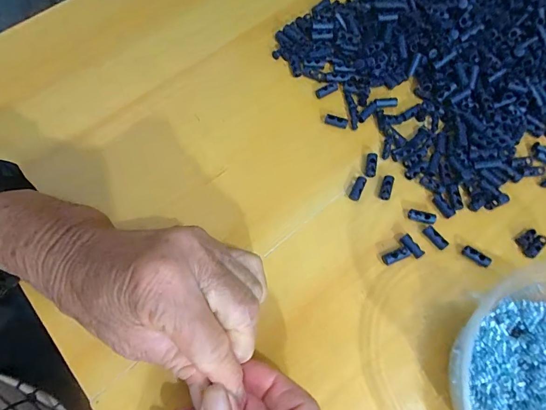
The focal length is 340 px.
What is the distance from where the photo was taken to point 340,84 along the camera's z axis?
0.936 ft

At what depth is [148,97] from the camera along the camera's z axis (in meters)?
0.28

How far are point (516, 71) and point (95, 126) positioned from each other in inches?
13.32

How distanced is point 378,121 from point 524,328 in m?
0.17

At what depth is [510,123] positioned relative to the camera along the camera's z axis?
26.8cm

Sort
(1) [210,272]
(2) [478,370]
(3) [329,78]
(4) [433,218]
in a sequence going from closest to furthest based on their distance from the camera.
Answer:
(1) [210,272], (2) [478,370], (4) [433,218], (3) [329,78]

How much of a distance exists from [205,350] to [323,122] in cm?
19.1

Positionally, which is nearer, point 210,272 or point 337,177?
point 210,272

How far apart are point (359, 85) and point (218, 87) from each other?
0.381ft

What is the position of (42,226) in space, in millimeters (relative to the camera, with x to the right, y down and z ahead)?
(-129, 12, 192)

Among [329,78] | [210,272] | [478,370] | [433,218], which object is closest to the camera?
[210,272]

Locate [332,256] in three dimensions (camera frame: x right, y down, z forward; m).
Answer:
(0.042, 0.037, 0.241)

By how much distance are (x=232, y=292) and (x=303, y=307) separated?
0.250ft

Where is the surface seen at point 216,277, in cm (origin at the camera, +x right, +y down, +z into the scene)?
(-2.8, 3.6, 17.1)

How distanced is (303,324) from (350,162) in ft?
0.41

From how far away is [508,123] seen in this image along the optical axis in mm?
268

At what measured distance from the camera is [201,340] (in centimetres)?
16.1

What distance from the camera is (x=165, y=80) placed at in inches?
11.29

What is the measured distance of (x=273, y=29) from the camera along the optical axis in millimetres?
308

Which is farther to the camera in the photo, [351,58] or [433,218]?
[351,58]

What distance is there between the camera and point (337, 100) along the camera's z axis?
0.28 metres

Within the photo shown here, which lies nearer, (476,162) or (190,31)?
(476,162)

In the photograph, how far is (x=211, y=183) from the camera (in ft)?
0.85
